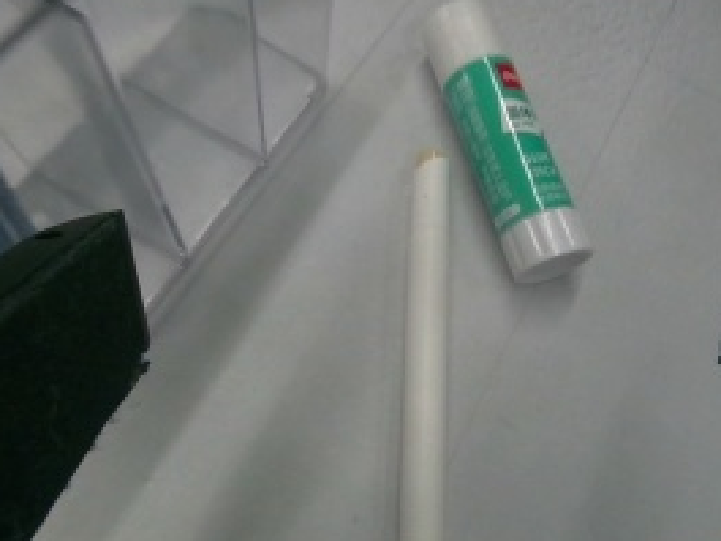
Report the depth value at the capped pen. It's about 6.5 inches away.
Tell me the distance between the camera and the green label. Estimated at 7.1 inches.
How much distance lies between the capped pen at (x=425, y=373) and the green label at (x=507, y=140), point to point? About 3.0 inches apart.
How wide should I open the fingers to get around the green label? Somewhere near 0.9 inches.
